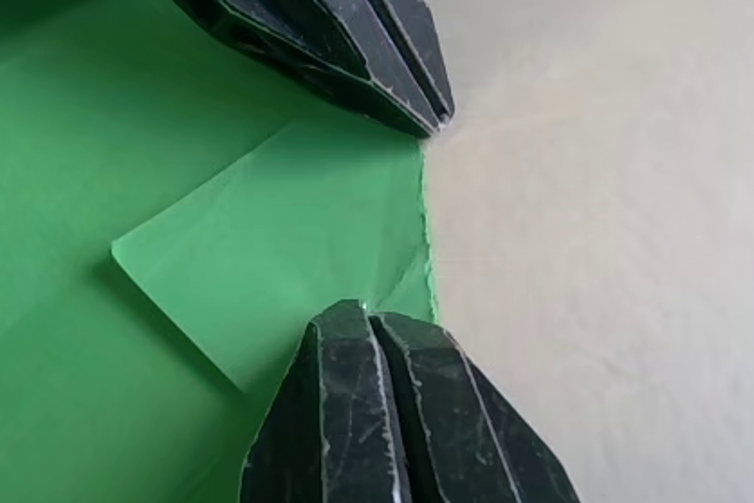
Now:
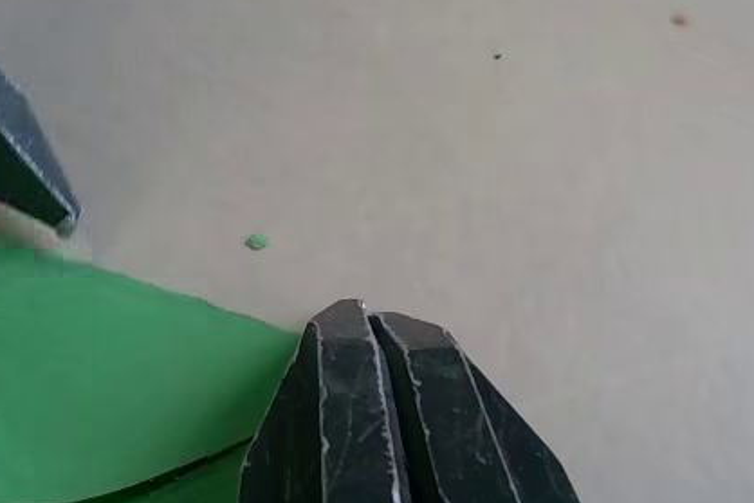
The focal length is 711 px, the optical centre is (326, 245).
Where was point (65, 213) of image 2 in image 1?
moved
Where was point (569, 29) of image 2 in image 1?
out of view
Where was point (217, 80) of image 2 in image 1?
out of view
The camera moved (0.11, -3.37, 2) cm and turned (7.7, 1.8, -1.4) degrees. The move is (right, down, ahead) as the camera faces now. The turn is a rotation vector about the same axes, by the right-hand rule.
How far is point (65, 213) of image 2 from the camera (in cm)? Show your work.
In image 1: it moved, so can't triangulate
Depth ~ 11.1 cm
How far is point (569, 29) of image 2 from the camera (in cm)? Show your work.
In image 1: out of view, so can't triangulate
Depth ~ 16.1 cm
